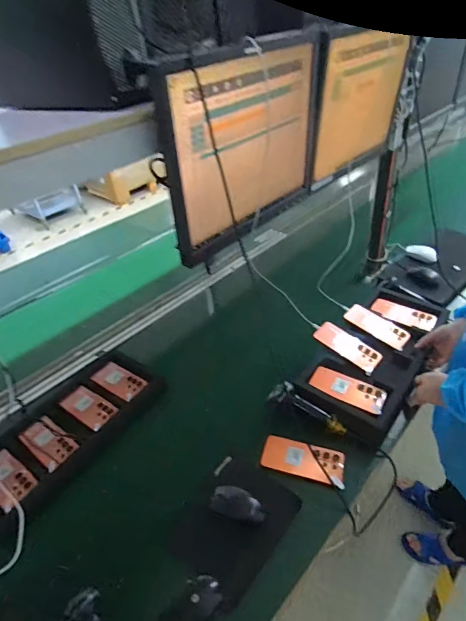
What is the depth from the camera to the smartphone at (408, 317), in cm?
111.1
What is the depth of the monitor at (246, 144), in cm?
68.0
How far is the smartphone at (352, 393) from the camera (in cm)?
91.2
